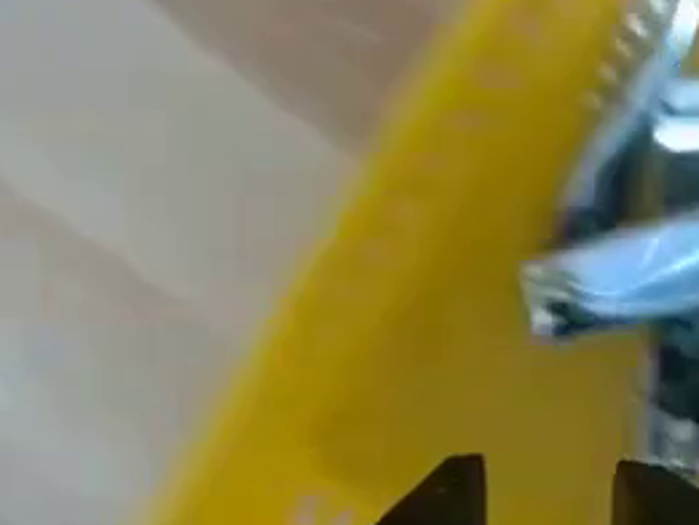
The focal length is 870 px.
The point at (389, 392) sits 7 inches from the camera.
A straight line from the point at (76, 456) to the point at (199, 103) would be 3 inches long.
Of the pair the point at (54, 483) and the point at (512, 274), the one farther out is the point at (54, 483).
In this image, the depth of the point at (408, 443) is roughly 7 inches.
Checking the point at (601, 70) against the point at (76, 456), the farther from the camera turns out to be the point at (76, 456).
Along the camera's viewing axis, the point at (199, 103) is 6 inches out.
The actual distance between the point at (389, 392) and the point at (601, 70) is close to 3 inches.
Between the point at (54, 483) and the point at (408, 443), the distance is 3 inches.
